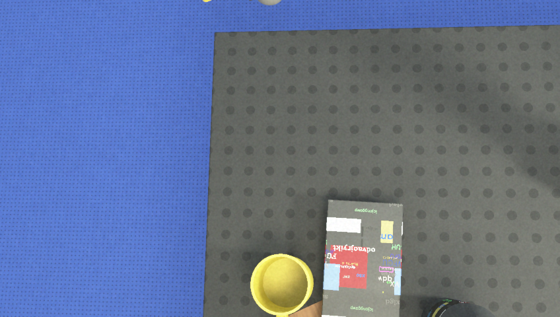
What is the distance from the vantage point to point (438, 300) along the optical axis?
68.5 cm

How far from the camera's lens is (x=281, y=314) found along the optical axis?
0.636 m

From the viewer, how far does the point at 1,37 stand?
5.107 ft

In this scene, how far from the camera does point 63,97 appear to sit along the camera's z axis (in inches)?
59.33

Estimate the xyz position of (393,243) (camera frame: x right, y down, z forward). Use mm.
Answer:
(136, 102, 693)

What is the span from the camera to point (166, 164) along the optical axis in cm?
144.6

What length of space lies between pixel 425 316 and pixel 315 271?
5.67 inches

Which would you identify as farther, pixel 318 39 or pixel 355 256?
pixel 318 39

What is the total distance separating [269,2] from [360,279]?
343 millimetres

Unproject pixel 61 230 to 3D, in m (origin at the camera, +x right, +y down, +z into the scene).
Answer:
(-0.544, 0.180, 1.439)

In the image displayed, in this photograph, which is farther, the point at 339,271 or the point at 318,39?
the point at 318,39

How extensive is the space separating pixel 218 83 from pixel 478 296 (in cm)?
43.5

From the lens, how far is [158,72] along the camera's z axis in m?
1.495

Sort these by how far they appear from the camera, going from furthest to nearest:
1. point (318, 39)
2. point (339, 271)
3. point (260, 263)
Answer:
point (318, 39), point (339, 271), point (260, 263)

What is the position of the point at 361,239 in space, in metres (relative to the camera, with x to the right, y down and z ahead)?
(0.098, 0.098, 0.697)

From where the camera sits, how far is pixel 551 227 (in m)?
0.717

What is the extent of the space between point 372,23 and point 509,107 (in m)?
0.771

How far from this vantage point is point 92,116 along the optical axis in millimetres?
1489

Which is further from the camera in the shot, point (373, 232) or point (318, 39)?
point (318, 39)

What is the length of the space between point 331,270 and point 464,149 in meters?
0.234

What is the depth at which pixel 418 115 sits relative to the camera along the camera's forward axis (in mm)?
759

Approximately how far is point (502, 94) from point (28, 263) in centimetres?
118.8

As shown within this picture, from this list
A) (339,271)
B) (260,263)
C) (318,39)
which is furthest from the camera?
(318,39)
